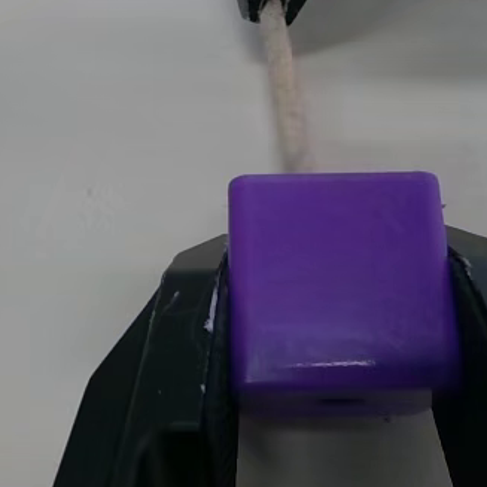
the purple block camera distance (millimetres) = 73
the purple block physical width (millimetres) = 28
